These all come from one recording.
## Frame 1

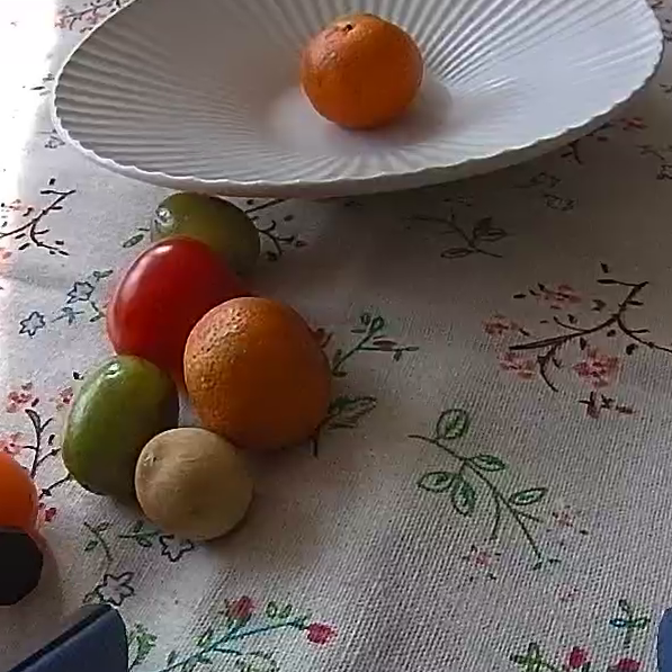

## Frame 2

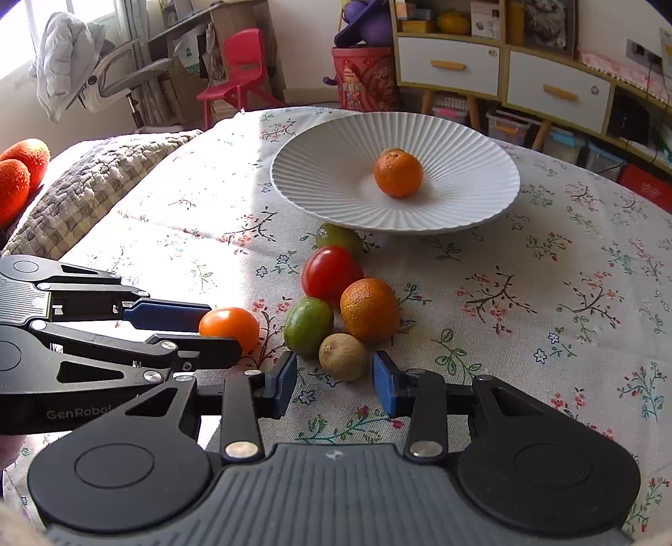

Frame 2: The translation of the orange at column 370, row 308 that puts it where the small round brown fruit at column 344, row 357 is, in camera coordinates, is 1.3 centimeters to the left, 2.4 centimeters down and 0.7 centimeters back.
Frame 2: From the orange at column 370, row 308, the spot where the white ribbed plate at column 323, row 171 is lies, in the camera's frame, 2.8 centimeters to the left, 11.6 centimeters up and 11.1 centimeters forward.
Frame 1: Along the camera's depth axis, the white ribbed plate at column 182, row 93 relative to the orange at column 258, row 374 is farther.
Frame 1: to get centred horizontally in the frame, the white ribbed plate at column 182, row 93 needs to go right.
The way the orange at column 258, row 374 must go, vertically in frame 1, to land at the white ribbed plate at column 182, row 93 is up.
